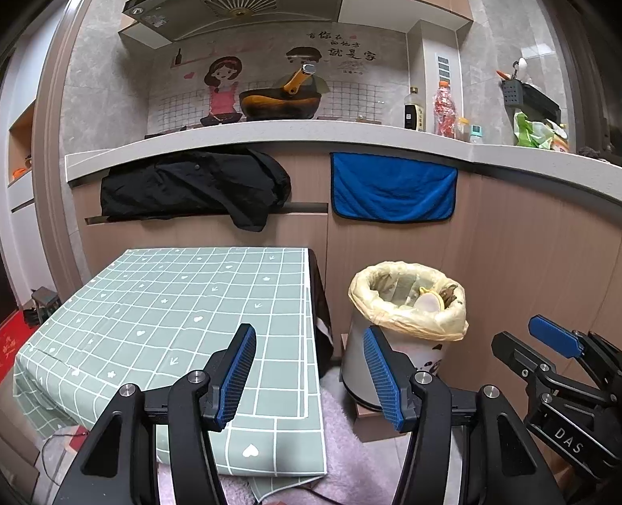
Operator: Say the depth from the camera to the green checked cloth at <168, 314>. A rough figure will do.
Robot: Approx. 37 cm.
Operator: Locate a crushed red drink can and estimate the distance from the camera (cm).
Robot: I can't spot any crushed red drink can.
